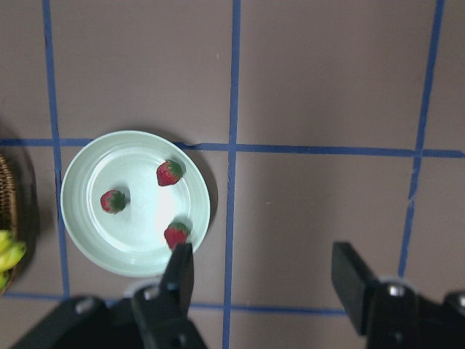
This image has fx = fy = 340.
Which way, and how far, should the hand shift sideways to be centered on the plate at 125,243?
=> 17.5 cm to the left.
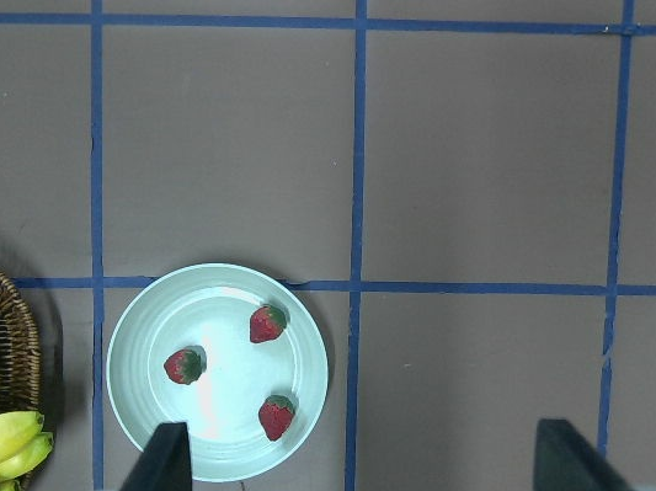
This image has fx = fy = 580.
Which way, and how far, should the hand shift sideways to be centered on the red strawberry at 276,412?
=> 5.8 cm to the left.
